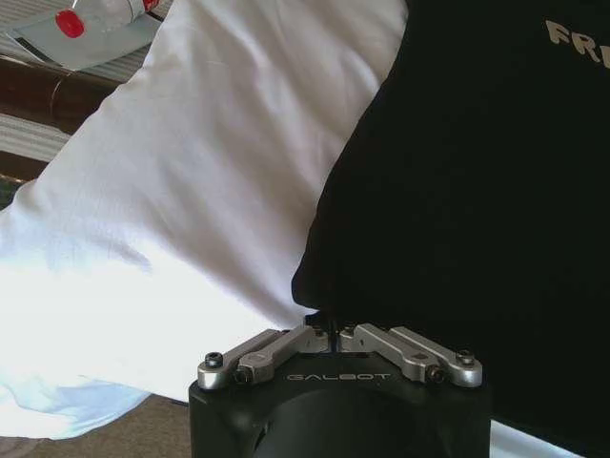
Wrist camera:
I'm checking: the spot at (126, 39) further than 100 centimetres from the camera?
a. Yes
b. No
b. No

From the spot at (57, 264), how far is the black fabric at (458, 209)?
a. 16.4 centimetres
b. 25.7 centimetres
b. 25.7 centimetres

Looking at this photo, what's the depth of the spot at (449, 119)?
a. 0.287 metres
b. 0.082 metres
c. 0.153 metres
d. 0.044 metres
a. 0.287 metres

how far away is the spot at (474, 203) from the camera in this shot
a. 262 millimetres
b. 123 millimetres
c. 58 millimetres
a. 262 millimetres

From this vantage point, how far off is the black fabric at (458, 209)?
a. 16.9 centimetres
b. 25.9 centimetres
b. 25.9 centimetres

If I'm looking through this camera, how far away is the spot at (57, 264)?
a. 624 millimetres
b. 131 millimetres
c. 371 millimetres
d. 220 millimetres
d. 220 millimetres

